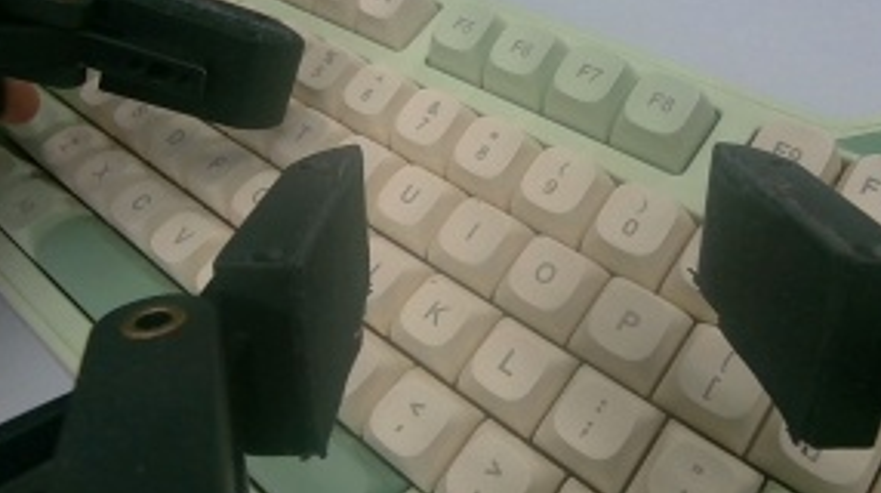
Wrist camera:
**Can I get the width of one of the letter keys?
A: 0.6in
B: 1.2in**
A

